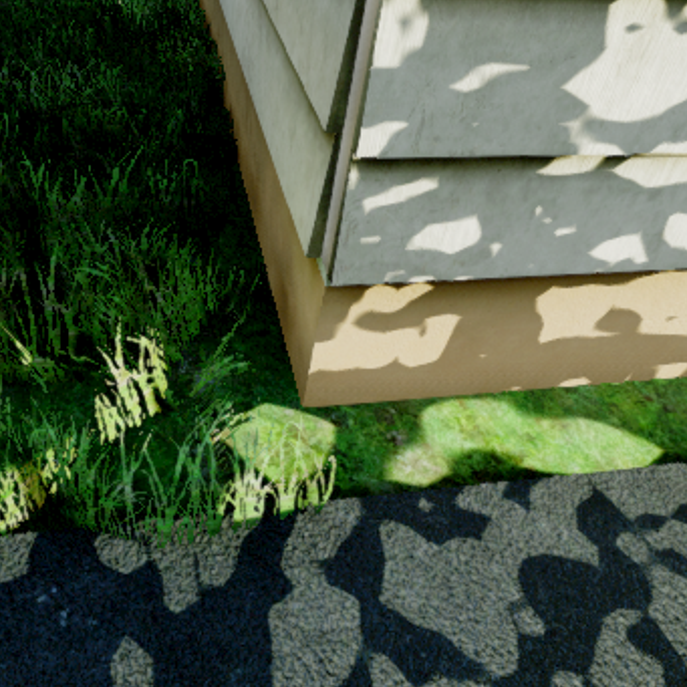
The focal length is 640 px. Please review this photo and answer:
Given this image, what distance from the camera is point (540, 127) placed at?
1.01m

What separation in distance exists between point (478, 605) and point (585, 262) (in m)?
0.64

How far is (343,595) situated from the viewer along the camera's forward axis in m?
1.11

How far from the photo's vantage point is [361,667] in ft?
3.40

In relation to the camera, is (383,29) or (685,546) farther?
(685,546)

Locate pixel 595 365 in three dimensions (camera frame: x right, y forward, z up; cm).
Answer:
(56, 157, -5)

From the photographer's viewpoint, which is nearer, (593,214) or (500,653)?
(500,653)

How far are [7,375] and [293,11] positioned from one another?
914mm

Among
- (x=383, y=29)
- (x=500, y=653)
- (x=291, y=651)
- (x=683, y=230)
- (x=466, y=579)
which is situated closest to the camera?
(x=383, y=29)

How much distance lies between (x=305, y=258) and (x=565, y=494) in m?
0.69

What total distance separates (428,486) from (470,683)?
0.37 m

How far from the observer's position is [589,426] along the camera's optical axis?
5.00ft

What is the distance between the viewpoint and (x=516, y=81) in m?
0.95

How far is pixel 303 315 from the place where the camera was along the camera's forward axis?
1.35 metres

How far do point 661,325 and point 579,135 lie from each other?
64 centimetres

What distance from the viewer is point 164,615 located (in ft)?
3.36

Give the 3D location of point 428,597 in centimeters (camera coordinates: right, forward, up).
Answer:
(14, 114, -43)

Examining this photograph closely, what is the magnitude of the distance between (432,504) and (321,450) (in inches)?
9.6

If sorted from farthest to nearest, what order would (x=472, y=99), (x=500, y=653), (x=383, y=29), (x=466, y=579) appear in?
(x=466, y=579), (x=500, y=653), (x=472, y=99), (x=383, y=29)

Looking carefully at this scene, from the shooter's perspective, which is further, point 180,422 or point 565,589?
point 180,422

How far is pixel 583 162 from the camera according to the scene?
3.61ft

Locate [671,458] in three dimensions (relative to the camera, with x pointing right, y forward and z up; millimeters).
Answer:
(694, 1500, -244)

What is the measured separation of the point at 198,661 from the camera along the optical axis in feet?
3.25
